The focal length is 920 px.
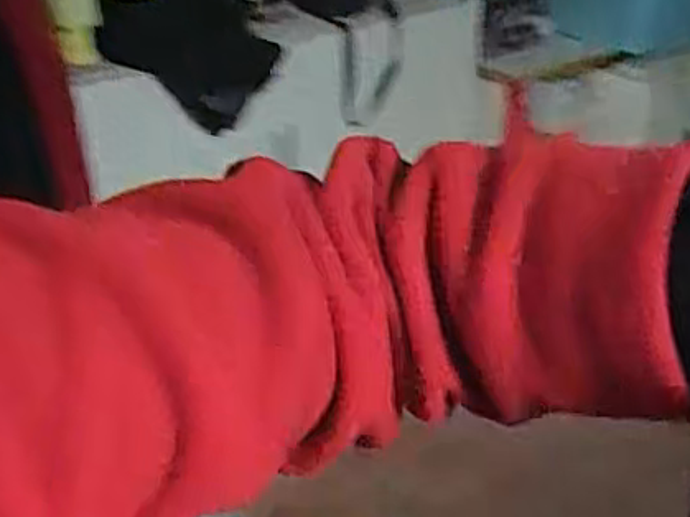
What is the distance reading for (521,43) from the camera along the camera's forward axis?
1823 mm

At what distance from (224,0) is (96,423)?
1.425 meters

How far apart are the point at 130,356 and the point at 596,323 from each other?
13.1cm

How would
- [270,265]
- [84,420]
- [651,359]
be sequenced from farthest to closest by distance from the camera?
[270,265] > [651,359] > [84,420]

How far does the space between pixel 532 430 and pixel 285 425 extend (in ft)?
5.495

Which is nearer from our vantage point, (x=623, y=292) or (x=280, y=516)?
(x=623, y=292)

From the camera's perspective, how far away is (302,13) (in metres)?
1.673

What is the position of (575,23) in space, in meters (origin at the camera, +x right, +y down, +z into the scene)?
(0.448, -0.456, 1.774)

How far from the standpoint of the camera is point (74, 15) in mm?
1113

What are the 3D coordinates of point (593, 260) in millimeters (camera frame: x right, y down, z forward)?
(69, 1, 252)

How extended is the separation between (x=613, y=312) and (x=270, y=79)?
4.331 feet

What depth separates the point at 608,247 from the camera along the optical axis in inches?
9.80

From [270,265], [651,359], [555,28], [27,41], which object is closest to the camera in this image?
[651,359]

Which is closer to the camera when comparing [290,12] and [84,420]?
[84,420]

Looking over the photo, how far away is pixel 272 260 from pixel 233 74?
4.387 ft

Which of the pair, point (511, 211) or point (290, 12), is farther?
point (290, 12)

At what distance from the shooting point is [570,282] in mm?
262

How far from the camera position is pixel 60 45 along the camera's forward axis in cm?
111.9

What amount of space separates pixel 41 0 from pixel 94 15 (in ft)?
0.209

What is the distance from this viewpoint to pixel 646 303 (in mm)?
251

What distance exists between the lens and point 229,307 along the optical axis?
269 mm

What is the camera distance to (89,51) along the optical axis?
1.142 meters

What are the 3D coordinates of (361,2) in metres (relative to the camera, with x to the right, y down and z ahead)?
(0.030, -0.465, 1.672)
